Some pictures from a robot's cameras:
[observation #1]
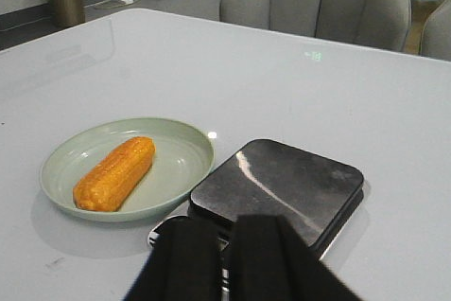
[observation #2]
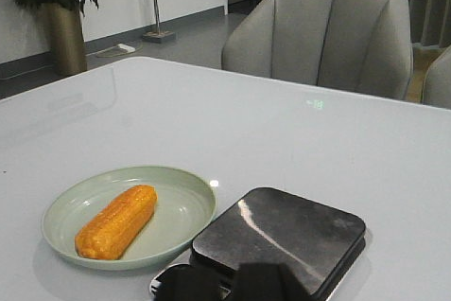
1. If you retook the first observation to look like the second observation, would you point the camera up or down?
up
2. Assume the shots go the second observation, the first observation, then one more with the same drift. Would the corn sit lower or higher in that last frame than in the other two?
higher
